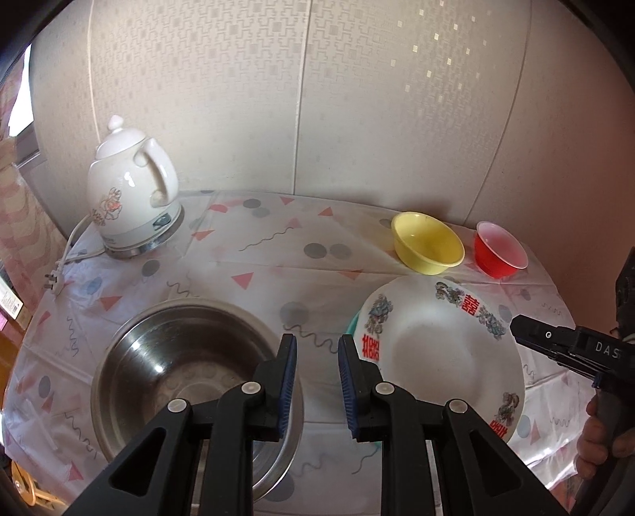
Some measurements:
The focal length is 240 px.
(1) Range to the point at (324, 465)?
1: 28.7 centimetres 2: 8.8 centimetres 3: 52.0 centimetres 4: 15.8 centimetres
Solution: 4
(2) Find the depth of the point at (321, 202).
1: 41.2 centimetres 2: 23.7 centimetres 3: 13.6 centimetres 4: 7.8 centimetres
Solution: 1
(3) Tell me if the point at (368, 121) is beyond 50 centimetres from the camera.
1: No 2: Yes
Solution: 1
(4) Which has more distance from the camera: the point at (456, 377) or the point at (305, 109)?
1: the point at (456, 377) 2: the point at (305, 109)
Solution: 2
(5) depth of the point at (461, 248)
1: 9.9 centimetres 2: 31.3 centimetres 3: 17.6 centimetres
Solution: 2
